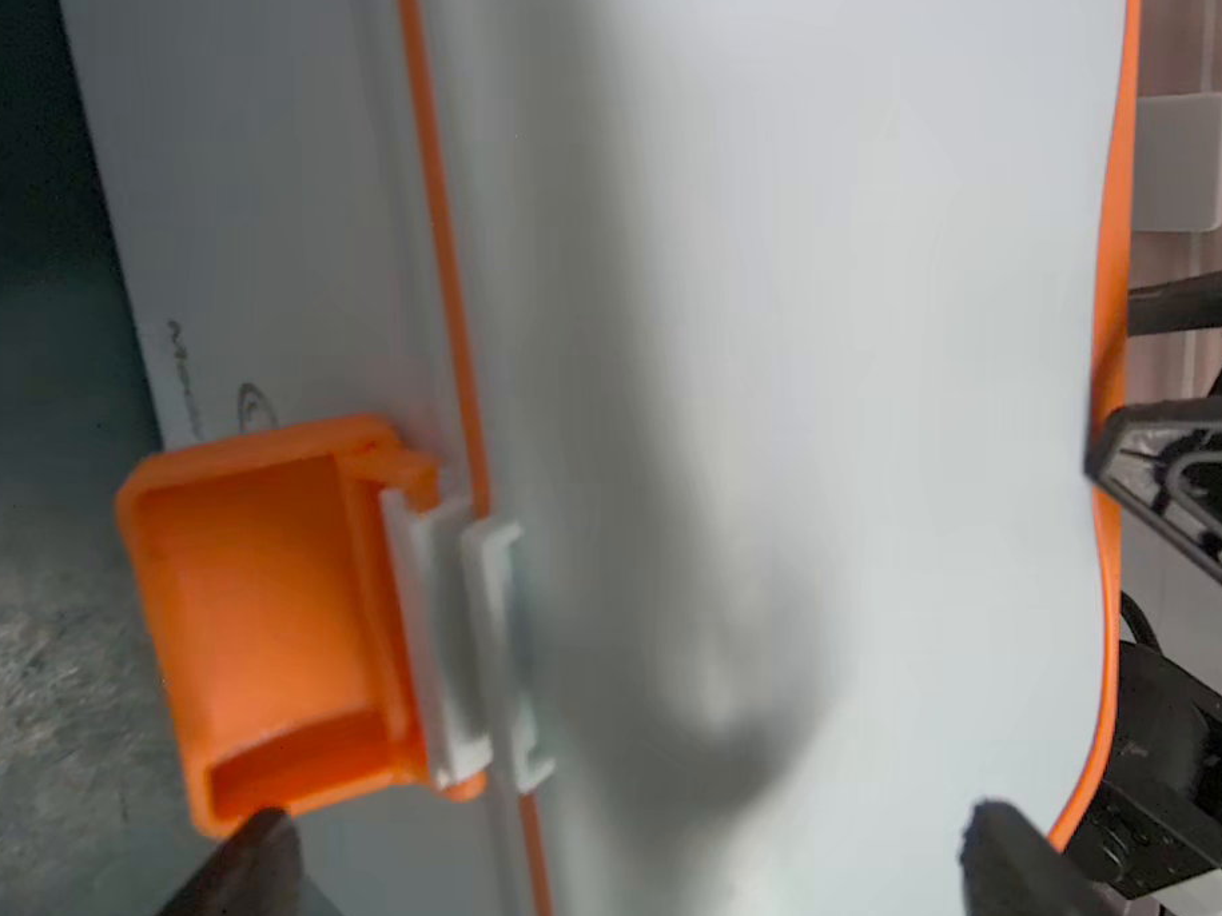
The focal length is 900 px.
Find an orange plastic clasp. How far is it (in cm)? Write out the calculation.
Pixel: (247, 517)
Edge pixels: (262, 433), (353, 796)
Apparent span = sqrt((353 - 262)**2 + (796 - 433)**2) = 374 px
Physical span ~ 4.3 cm
Depth = focal length * physical span / apparent span = 900 * 4.3 / 374 = 10.3 cm
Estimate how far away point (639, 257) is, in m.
0.088
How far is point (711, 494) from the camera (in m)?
0.098
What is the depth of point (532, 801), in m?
0.113
